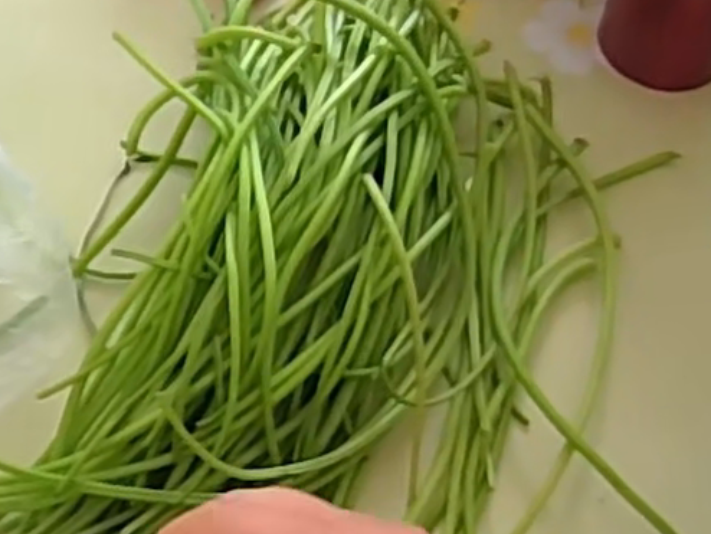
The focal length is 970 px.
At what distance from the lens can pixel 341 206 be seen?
0.40m

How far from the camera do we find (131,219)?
452 mm

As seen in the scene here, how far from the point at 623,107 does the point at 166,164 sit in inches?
9.37

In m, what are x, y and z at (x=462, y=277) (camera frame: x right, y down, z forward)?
(0.047, 0.004, 0.428)

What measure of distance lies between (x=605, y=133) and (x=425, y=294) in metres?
0.15

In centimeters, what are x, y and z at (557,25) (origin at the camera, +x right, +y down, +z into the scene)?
(11.1, -13.3, 53.3)

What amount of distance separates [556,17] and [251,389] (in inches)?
11.63

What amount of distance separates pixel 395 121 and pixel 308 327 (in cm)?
10.0

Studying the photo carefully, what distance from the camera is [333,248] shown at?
0.40 m

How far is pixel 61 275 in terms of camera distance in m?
0.42

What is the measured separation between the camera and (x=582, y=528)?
387 mm

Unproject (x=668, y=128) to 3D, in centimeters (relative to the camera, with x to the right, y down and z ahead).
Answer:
(16.1, -7.1, 50.1)

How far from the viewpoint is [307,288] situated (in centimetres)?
39.1

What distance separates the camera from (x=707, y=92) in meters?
0.51

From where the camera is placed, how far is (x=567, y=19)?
535 mm

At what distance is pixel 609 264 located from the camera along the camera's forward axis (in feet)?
1.46
